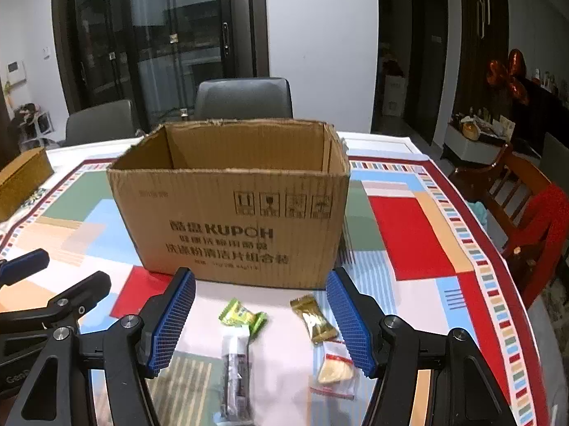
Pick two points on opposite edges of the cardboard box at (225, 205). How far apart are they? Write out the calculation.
Actual span ~ 20.5 cm
Edge pixels: (220, 282), (232, 120)
Apparent span = sqrt((232 - 220)**2 + (282 - 120)**2) = 162 px
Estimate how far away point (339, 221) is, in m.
0.213
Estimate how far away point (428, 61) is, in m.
2.137
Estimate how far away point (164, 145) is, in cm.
34.1
